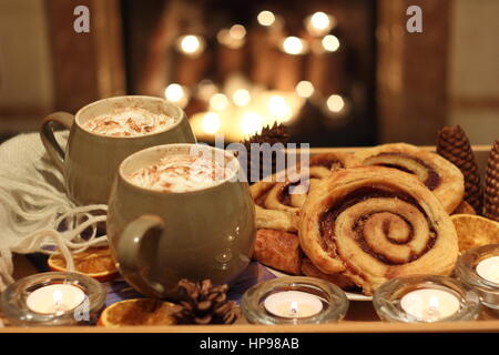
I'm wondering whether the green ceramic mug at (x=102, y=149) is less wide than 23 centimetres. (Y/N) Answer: Y
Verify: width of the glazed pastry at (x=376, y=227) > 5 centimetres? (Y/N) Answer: Y
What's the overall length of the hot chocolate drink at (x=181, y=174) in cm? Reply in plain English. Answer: The estimate for the length of the hot chocolate drink at (x=181, y=174) is 7.2 centimetres.
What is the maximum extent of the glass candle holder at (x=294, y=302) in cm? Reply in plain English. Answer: Along its longest axis, the glass candle holder at (x=294, y=302) measures 7.1 centimetres.
